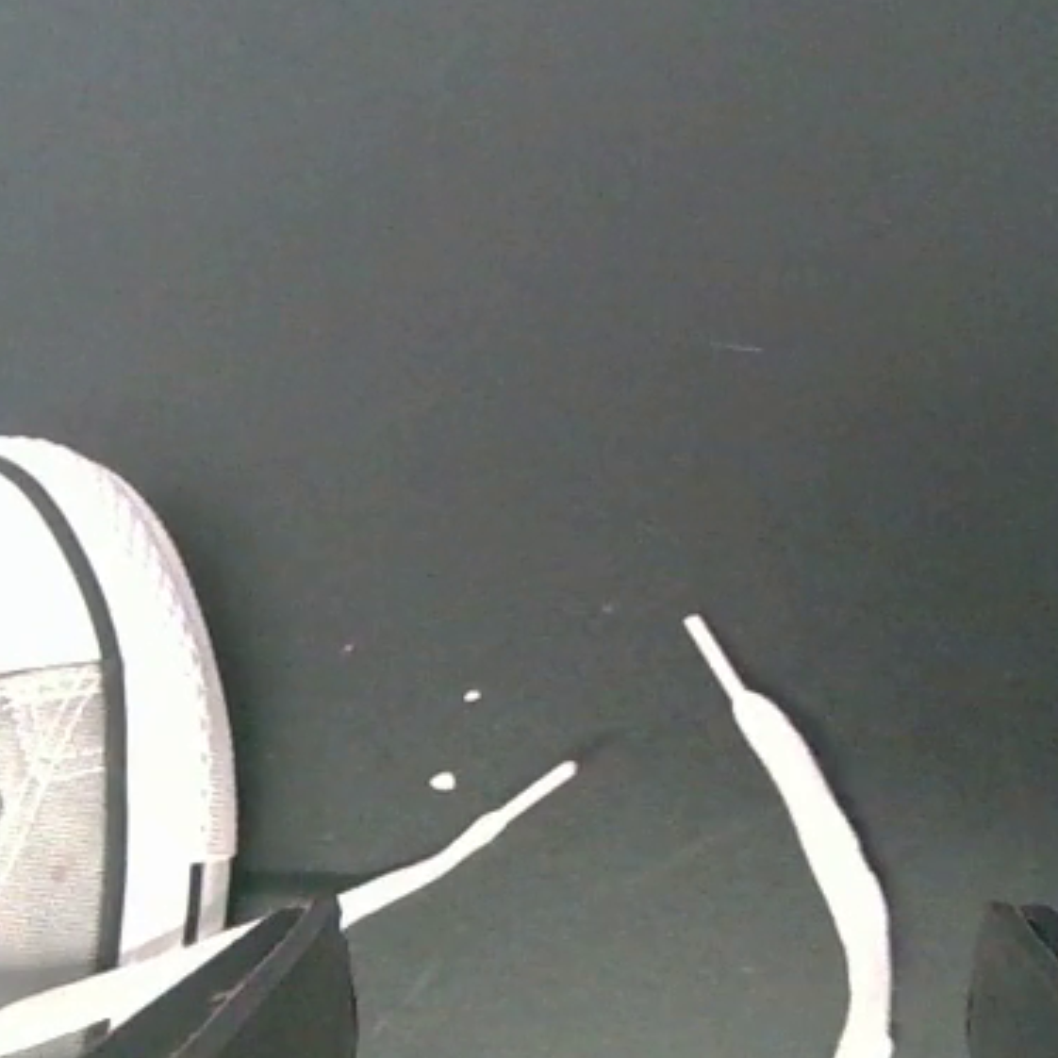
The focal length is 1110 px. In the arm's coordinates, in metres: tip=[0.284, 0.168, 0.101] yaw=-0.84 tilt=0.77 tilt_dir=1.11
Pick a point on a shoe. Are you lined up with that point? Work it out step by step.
Shoe: at (4, 833)
Going straight down, the gripper lands at: (858, 915)
Error right in the image ≈ -0.147 m
Error up in the image ≈ 0.014 m
Image right, in the arm's axes = (cos(yaw), sin(yaw)) = (cos(-0.84), sin(-0.84)) = (0.667, -0.745)
Image up, in the arm's axes = (-sin(yaw), cos(yaw)) = (0.745, 0.667)
Move = error right · image right + error up · image up = -0.147 · (0.667, -0.745) + 0.014 · (0.745, 0.667) = (-0.088, 0.119) m
New position = tip + move = (0.284, 0.168) + (-0.088, 0.119) = (0.196, 0.287) m
Distance to move = √((-0.088)² + 0.119²) = 0.148 m
Lined up (within 0.02 m)? 0.148 ≥ 0.02, so no
